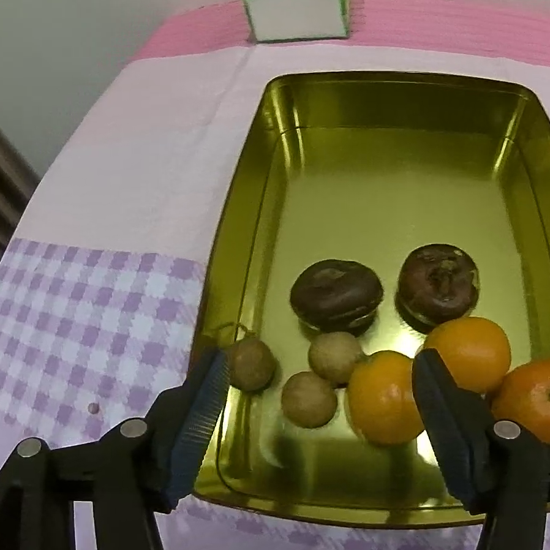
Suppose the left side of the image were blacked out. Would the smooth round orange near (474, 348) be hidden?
no

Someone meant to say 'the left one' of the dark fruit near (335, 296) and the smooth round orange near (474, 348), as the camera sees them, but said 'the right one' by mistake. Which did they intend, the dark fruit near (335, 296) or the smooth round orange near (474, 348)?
the dark fruit

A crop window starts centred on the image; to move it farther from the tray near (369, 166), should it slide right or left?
left

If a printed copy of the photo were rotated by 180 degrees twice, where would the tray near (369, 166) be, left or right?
right

